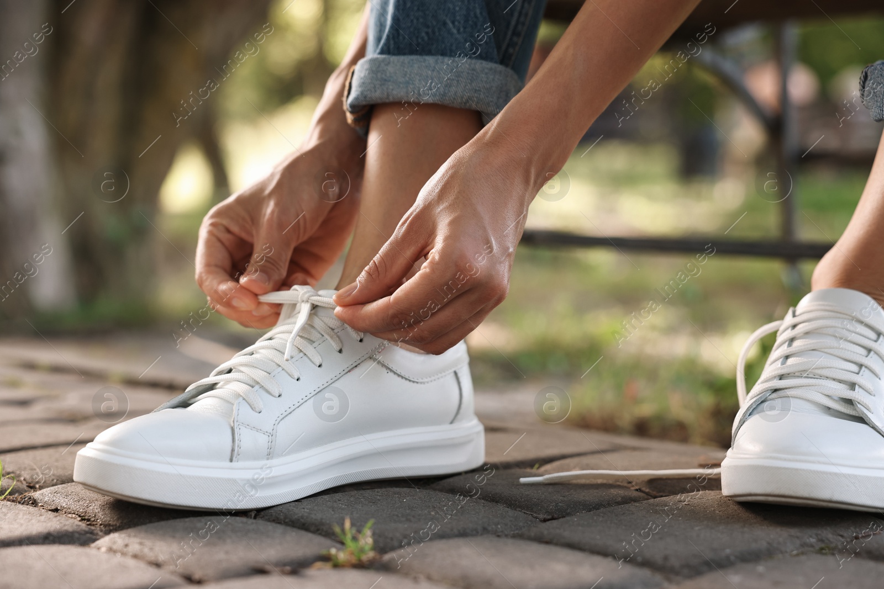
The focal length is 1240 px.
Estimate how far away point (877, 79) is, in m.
0.836
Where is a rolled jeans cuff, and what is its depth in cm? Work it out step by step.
Location: (427, 85)
Edge pixels: (346, 88), (521, 83)
Apparent size = √((521 - 346)² + (88 - 83)²) = 175 px
True size ≈ 12.7 cm
Distance = focal length · true size / apparent size = 1240 · 12.7 / 175 = 90.0 cm
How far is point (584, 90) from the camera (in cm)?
80.7
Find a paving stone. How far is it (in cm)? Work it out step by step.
Location: (400, 515)
Edge pixels: (263, 512), (536, 520)
Apparent size = √((536 - 263)² + (520 - 512)²) = 273 px
True size ≈ 17.2 cm
Distance = focal length · true size / apparent size = 1240 · 17.2 / 273 = 78.1 cm
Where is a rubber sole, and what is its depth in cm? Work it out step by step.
Location: (282, 472)
Edge pixels: (73, 478), (484, 450)
Apparent size = √((484 - 73)² + (478 - 450)²) = 412 px
True size ≈ 26.6 cm
Distance = focal length · true size / apparent size = 1240 · 26.6 / 412 = 80.1 cm
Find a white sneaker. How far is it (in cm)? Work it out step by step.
Location: (293, 420)
Edge pixels: (73, 470), (469, 385)
Apparent size = √((469 - 73)² + (470 - 385)²) = 405 px
True size ≈ 27.4 cm
Distance = focal length · true size / apparent size = 1240 · 27.4 / 405 = 83.9 cm
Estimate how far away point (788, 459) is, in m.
0.765
